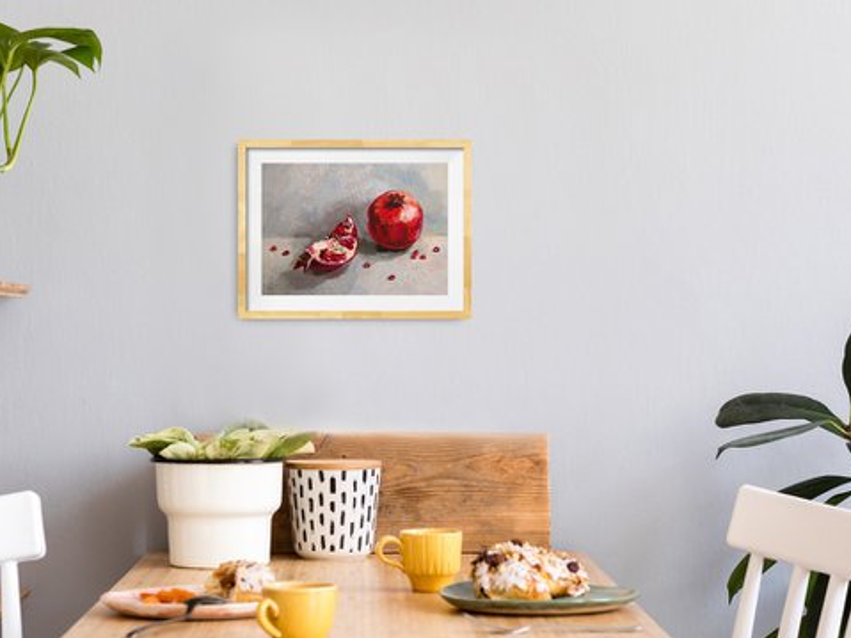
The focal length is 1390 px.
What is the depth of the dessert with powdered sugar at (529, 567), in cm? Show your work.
Edges: (469, 571), (588, 575)
Physical size ≈ 15.2 cm
Apparent size = √((588 − 469)² + (575 − 571)²) = 119 px
Depth = focal length × physical size / apparent size = 1390 × 15.2 / 119 = 177.5 cm
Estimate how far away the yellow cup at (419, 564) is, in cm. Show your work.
Edges: (374, 552), (462, 552)
Physical size ≈ 12.5 cm
Apparent size = 462 − 374 = 88 px
Depth = focal length × physical size / apparent size = 1390 × 12.5 / 88 = 197.4 cm
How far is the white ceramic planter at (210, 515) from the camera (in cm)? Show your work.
Edges: (155, 500), (282, 500)
Physical size ≈ 19.7 cm
Apparent size = 282 − 155 = 127 px
Depth = focal length × physical size / apparent size = 1390 × 19.7 / 127 = 215.6 cm
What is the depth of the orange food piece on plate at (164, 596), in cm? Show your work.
Edges: (139, 595), (197, 595)
Physical size ≈ 7.5 cm
Apparent size = 197 − 139 = 58 px
Depth = focal length × physical size / apparent size = 1390 × 7.5 / 58 = 179.7 cm
